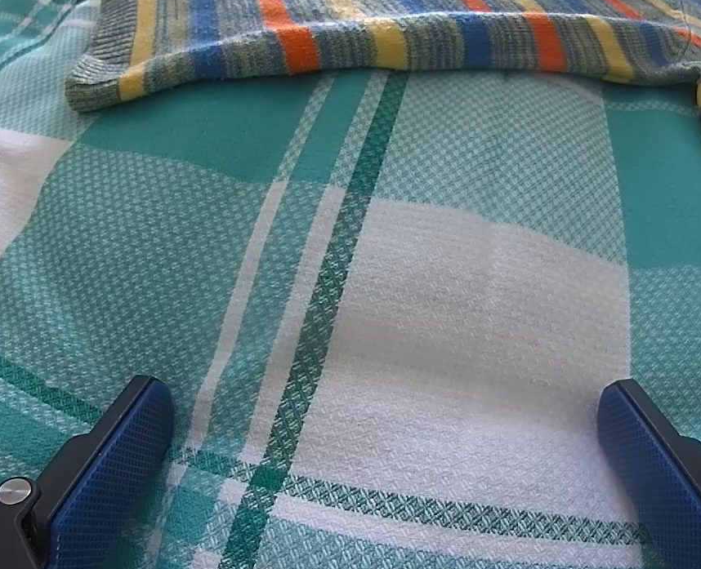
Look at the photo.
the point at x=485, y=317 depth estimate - 0.11 metres
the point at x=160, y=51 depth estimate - 0.16 metres
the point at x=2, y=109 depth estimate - 0.15 metres
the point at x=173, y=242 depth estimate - 0.12 metres
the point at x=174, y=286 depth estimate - 0.12 metres
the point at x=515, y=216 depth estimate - 0.12 metres
